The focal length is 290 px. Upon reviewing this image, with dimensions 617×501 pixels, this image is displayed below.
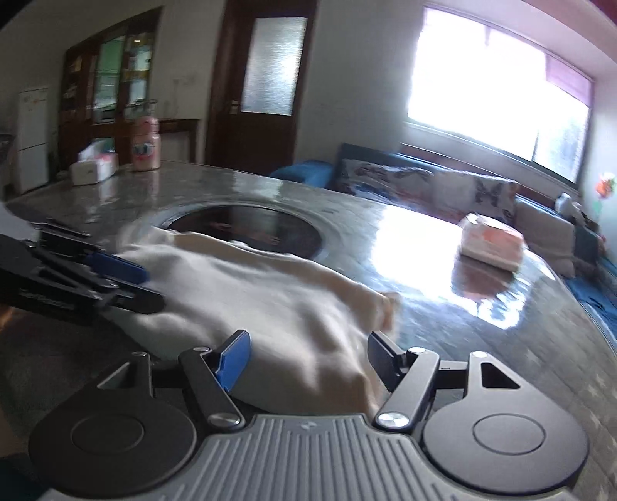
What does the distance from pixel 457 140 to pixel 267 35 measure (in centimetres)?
199.4

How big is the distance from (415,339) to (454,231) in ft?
1.341

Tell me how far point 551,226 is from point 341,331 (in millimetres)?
2128

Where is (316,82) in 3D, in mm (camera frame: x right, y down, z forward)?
(61, -1392, 1838)

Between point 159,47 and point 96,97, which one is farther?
point 96,97

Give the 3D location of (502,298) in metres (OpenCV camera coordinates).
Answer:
(0.260, 0.043, 0.321)

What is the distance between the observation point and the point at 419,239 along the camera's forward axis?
18.18 inches

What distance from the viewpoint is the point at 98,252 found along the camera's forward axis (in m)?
0.180

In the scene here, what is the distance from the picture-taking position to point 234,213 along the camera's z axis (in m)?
0.448

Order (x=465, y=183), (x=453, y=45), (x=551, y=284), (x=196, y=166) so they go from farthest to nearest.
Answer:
(x=453, y=45)
(x=465, y=183)
(x=196, y=166)
(x=551, y=284)

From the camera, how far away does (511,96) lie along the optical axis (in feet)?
6.245

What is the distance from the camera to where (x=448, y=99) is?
2147 millimetres

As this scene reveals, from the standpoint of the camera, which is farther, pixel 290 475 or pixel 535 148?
pixel 535 148

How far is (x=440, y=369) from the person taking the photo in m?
0.084

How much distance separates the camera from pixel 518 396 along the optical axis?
54 millimetres

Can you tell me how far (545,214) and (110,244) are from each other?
226.2cm

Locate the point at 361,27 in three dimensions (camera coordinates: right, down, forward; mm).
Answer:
(395, -1773, 1545)

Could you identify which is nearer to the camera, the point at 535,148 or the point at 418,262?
the point at 418,262

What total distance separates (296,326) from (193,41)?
2912 millimetres

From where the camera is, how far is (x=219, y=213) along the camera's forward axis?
1.451 feet

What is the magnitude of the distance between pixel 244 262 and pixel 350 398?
6.74 inches

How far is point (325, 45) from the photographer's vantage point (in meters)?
1.682

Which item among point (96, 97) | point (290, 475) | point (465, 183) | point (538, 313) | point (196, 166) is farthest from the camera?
point (96, 97)
